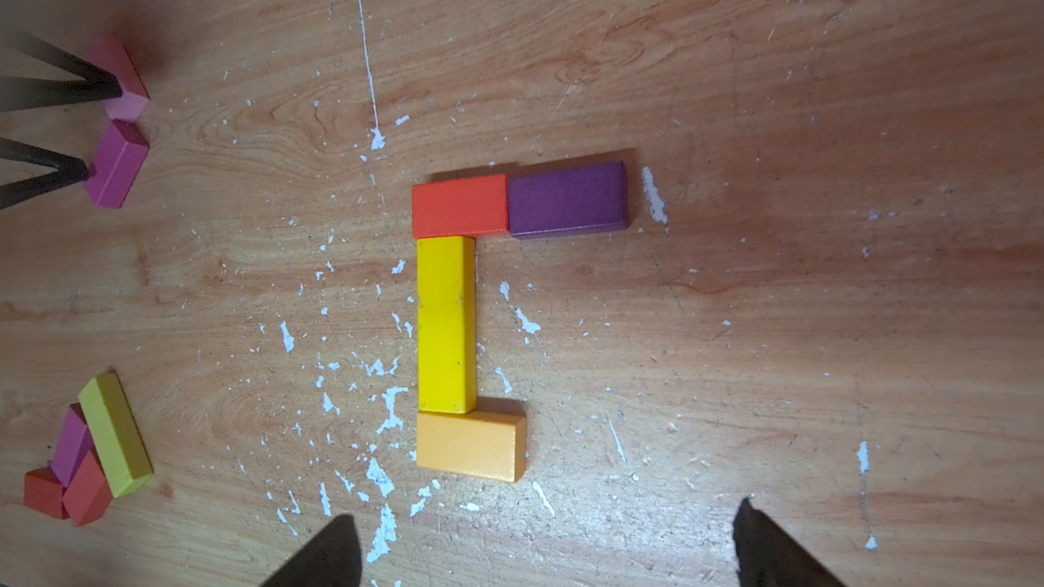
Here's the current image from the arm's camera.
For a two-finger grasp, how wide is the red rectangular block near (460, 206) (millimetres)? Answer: I'd say 29 millimetres.
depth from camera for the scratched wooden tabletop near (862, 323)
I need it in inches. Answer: Close to 7 inches.
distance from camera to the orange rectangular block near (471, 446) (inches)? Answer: Estimated at 9 inches.
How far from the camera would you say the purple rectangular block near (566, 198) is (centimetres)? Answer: 20 centimetres from the camera.
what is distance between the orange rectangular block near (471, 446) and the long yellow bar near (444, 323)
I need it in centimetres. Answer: My estimate is 6 centimetres.
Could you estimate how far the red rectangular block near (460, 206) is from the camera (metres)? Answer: Close to 0.22 metres.
